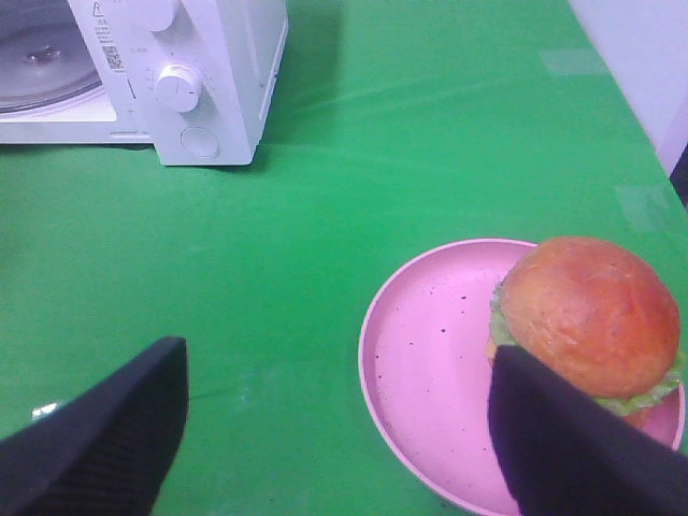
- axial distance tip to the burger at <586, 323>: 16.8 cm.
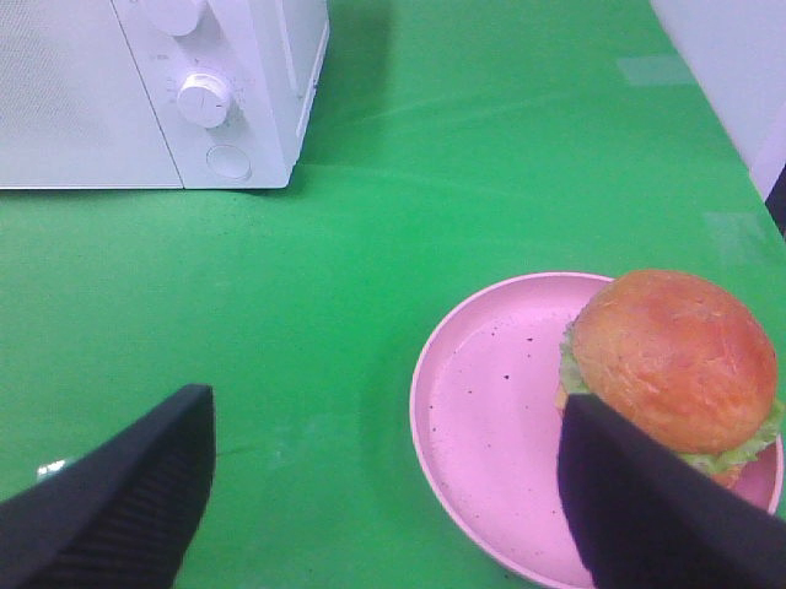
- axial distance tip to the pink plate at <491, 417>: 22.5 cm.
